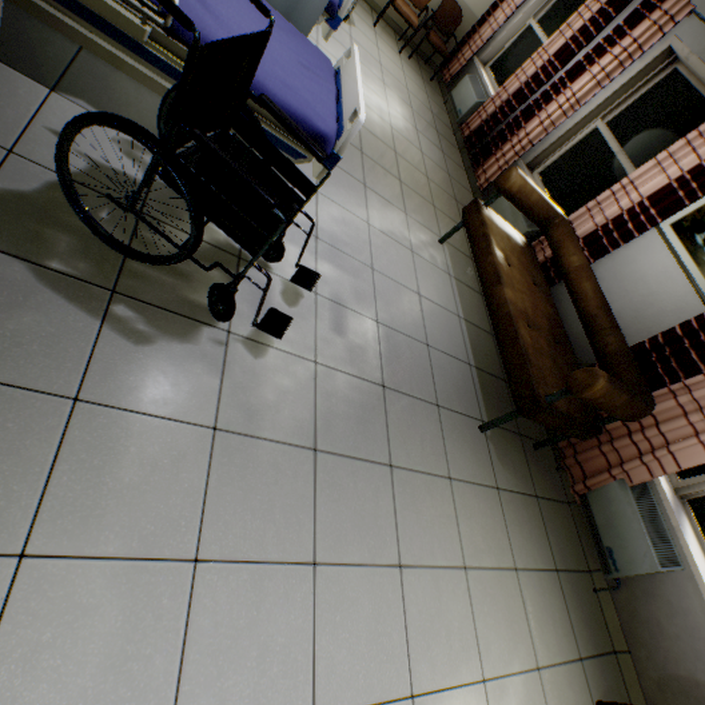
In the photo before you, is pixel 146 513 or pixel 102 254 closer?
pixel 146 513

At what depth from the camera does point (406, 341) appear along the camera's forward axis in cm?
303

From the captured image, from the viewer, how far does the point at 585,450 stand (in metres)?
3.29

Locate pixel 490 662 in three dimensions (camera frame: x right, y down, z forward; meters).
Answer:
(0.72, 1.59, 2.16)

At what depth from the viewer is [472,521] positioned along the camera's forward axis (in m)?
2.57

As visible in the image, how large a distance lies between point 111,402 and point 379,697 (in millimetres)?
1571

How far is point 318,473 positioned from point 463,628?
111 cm

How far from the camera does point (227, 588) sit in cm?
158

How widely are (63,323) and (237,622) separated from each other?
1.26 meters

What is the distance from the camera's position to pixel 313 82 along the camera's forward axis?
2.54 metres

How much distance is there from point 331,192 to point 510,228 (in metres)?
1.84

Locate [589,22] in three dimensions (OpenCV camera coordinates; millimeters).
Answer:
(2695, -3741, 4651)

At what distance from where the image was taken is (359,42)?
5501 mm

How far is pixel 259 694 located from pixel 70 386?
125 centimetres

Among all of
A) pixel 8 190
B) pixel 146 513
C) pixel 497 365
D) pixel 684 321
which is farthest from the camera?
pixel 497 365

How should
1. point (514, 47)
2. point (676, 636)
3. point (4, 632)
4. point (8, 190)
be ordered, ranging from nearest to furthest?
point (4, 632) < point (8, 190) < point (676, 636) < point (514, 47)

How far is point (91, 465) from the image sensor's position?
1.50 metres

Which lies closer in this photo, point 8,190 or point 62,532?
point 62,532

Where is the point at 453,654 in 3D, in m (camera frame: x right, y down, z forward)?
(0.49, 1.46, 2.04)

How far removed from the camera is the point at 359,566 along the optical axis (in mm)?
1952

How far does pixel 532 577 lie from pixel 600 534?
0.79 meters

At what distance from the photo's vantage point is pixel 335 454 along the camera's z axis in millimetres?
2163

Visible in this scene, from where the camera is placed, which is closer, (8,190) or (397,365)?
(8,190)
